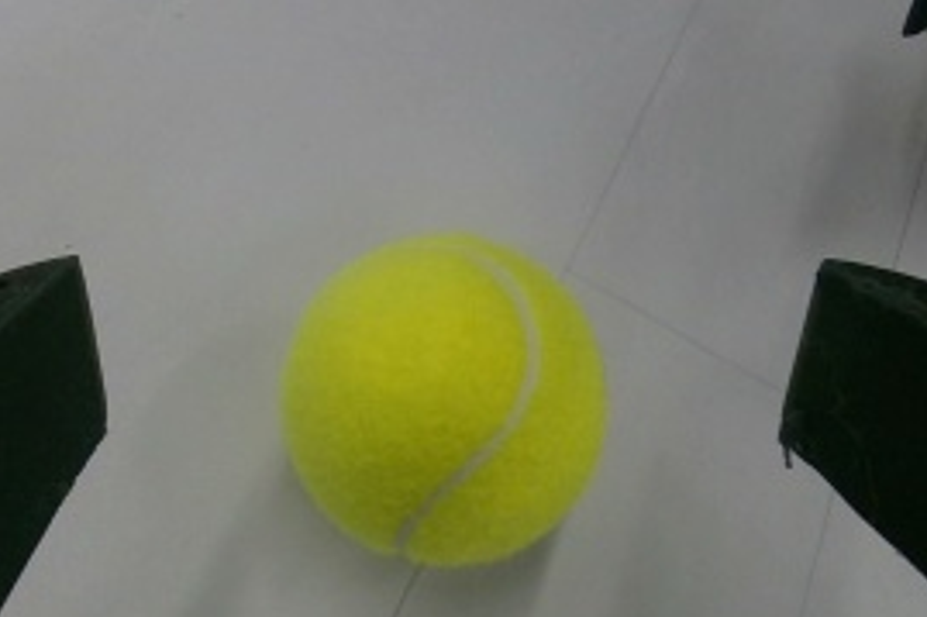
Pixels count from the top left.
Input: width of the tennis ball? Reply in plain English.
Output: 5.9 cm wide.
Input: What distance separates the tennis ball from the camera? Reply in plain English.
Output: About 12.7 cm from the camera.
